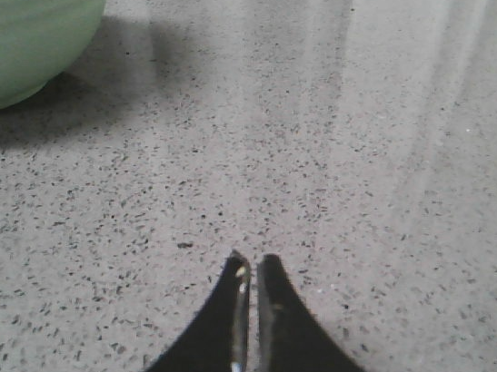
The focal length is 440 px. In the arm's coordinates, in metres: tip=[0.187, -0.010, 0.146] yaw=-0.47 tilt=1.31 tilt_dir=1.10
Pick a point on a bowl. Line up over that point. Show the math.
Bowl: pixel (30, 12)
Going straight down, the gripper lands at: (253, 365)
Error right in the image ≈ -0.097 m
Error up in the image ≈ 0.128 m
Image right, in the arm's axes = (cos(yaw), sin(yaw)) = (cos(-0.47), sin(-0.47)) = (0.892, -0.453)
Image up, in the arm's axes = (-sin(yaw), cos(yaw)) = (0.453, 0.892)
Move = error right × image right + error up × image up = -0.097 × (0.892, -0.453) + 0.128 × (0.453, 0.892) = (-0.029, 0.158) m
Goal = tip + move = (0.187, -0.010) + (-0.029, 0.158) = (0.158, 0.148) m
Distance to move = √((-0.029)² + 0.158²) = 0.161 m
Already lined up (within 0.02 m)? 0.161 ≥ 0.02, so no
